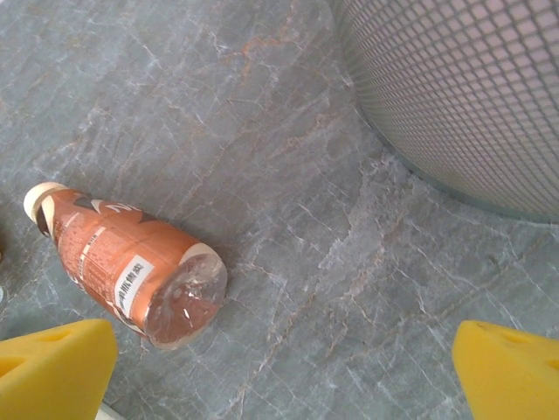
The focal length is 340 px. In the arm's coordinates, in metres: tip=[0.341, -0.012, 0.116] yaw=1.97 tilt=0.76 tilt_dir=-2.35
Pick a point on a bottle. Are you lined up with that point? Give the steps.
Bottle: pixel (152, 275)
Spot straight below the gripper: (348, 312)
Error right in the image ≈ -0.077 m
Error up in the image ≈ 0.019 m
Image right, in the arm's axes = (cos(yaw), sin(yaw)) = (cos(1.97), sin(1.97)) = (-0.389, 0.921)
Image up, in the arm's axes = (-sin(yaw), cos(yaw)) = (-0.921, -0.389)
Move = error right * image right + error up * image up = -0.077 * (-0.389, 0.921) + 0.019 * (-0.921, -0.389) = (0.012, -0.078) m
Goal = tip + move = (0.341, -0.012) + (0.012, -0.078) = (0.353, -0.090) m
Distance to move = sqrt(0.012^2 + (-0.078)^2) = 0.079 m
Lined up (within 0.02 m)? 0.079 >= 0.02, so no
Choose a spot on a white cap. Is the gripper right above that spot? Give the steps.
White cap: pixel (39, 192)
Spot straight below the gripper: (348, 312)
Error right in the image ≈ -0.205 m
Error up in the image ≈ 0.079 m
Image right, in the arm's axes = (cos(yaw), sin(yaw)) = (cos(1.97), sin(1.97)) = (-0.389, 0.921)
Image up, in the arm's axes = (-sin(yaw), cos(yaw)) = (-0.921, -0.389)
Move = error right * image right + error up * image up = -0.205 * (-0.389, 0.921) + 0.079 * (-0.921, -0.389) = (0.007, -0.220) m
Goal = tip + move = (0.341, -0.012) + (0.007, -0.220) = (0.348, -0.232) m
Distance to move = sqrt(0.007^2 + (-0.220)^2) = 0.220 m
Lined up (within 0.02 m)? 0.220 >= 0.02, so no
